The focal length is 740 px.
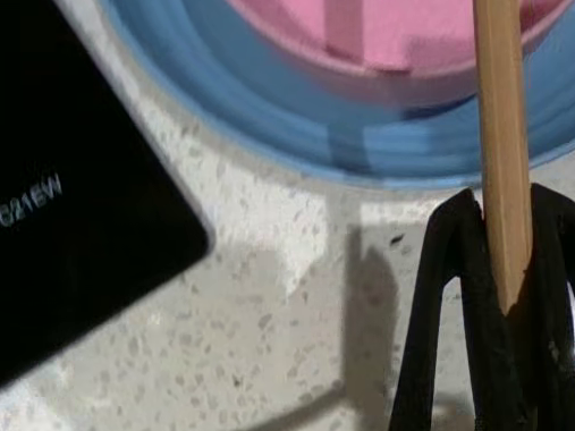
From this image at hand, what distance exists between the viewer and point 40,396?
0.803ft

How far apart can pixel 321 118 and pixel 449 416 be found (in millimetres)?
105

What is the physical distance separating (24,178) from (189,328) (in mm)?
69

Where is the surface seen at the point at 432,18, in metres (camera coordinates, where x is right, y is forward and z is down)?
(0.048, 0.241, -0.065)

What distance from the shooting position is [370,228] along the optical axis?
23.9 cm

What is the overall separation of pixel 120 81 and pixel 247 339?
0.095m

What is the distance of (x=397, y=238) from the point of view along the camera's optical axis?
0.237 m

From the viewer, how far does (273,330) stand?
0.238m

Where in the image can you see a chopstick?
[496, 61]

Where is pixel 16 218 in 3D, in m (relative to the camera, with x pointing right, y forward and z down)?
(-0.080, 0.250, 0.001)

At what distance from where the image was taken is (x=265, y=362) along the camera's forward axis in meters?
0.236

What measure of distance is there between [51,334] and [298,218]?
8.2 cm

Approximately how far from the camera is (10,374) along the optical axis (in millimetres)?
241

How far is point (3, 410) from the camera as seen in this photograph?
24.6 cm

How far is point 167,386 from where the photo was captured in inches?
9.42
